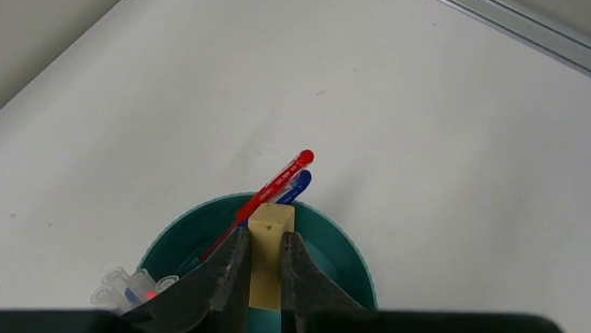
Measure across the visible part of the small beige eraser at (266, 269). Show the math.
True size ≈ 3.6 cm
Endpoints: (263, 307), (272, 204)
Size in the image = √((272 - 263)² + (307 - 204)²) = 103 px
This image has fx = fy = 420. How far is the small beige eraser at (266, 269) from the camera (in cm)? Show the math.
Depth = focal length · true size / size in the image = 420 · 3.6 / 103 = 14.7 cm
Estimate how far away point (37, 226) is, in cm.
35.2
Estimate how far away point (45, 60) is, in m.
0.417
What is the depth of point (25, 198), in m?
0.360
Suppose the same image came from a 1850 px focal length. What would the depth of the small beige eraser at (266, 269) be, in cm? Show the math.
Depth = focal length · true size / size in the image = 1850 · 3.6 / 103 = 64.7 cm
